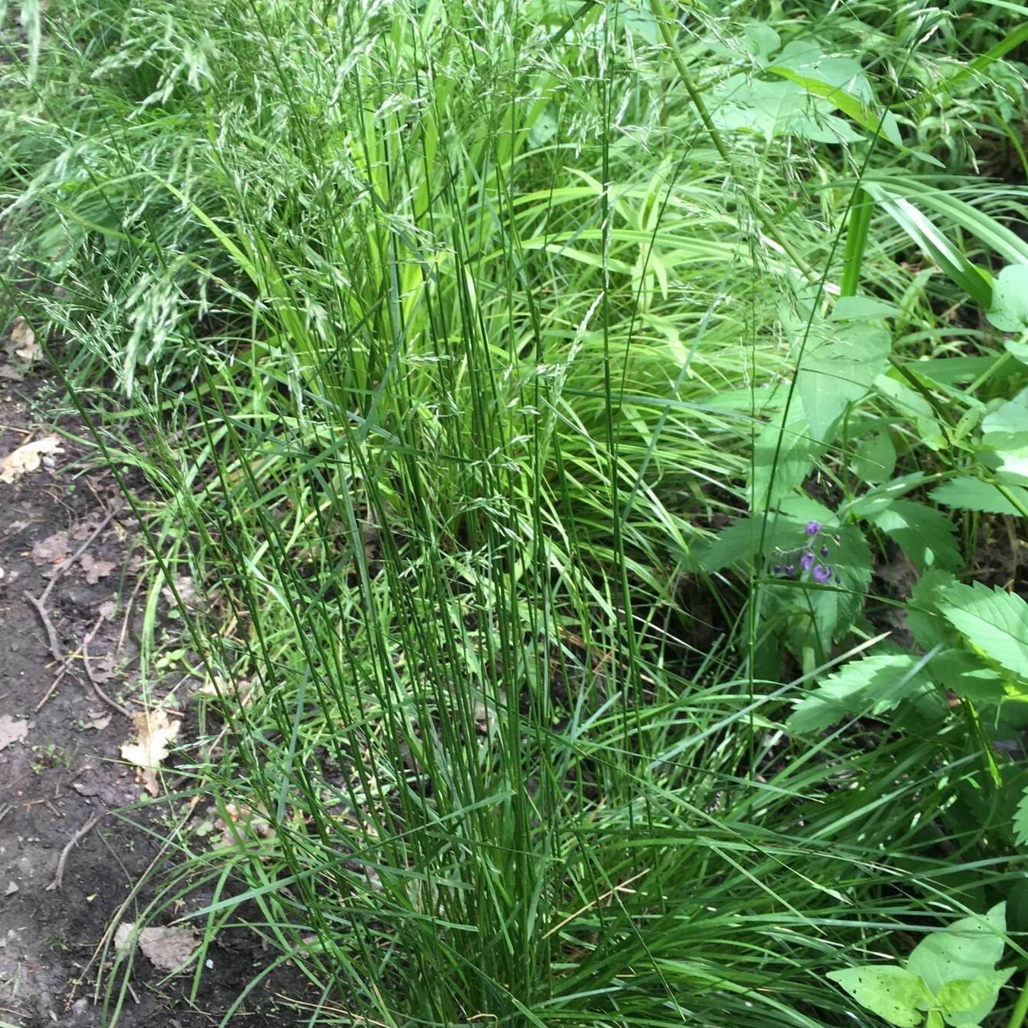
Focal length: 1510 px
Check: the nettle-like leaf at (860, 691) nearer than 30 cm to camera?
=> No.
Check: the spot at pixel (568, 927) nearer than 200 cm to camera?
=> Yes.
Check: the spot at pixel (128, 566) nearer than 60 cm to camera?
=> No.
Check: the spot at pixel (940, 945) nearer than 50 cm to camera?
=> No.
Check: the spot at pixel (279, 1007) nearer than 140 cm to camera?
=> Yes.
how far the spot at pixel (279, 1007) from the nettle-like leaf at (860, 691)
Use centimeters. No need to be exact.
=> That's roughly 40 cm.
